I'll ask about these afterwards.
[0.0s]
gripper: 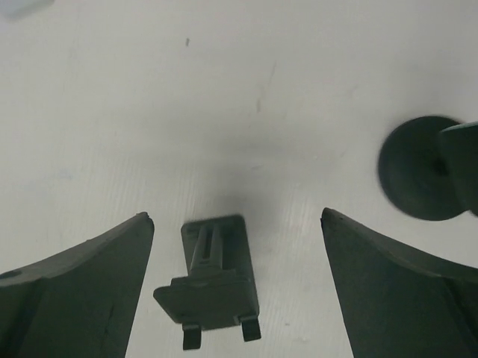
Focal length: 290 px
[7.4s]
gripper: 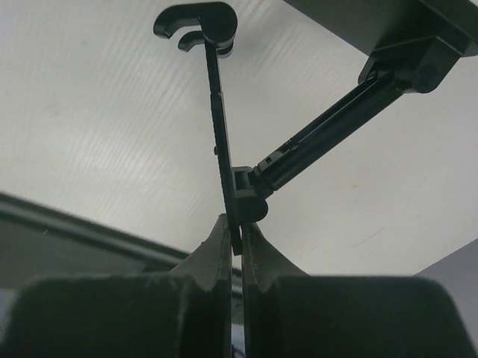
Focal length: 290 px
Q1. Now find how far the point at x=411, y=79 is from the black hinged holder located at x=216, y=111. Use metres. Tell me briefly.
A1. About 0.080 meters.

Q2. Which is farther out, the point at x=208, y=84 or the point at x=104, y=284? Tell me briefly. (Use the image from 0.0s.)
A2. The point at x=208, y=84 is the more distant one.

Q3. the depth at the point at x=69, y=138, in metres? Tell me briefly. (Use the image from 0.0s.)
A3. About 0.323 meters from the camera.

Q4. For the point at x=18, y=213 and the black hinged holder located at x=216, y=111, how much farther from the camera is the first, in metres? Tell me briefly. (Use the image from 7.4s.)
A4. 0.180 meters, approximately.

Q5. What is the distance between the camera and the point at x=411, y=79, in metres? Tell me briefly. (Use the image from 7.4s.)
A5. 0.117 meters from the camera.

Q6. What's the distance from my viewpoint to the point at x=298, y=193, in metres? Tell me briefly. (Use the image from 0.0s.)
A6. It's about 0.315 meters away.

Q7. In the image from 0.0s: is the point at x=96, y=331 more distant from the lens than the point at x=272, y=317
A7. no

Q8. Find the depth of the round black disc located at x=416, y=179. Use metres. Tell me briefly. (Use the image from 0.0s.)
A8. Its depth is about 0.298 meters.

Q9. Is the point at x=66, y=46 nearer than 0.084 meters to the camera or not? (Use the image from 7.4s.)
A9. no

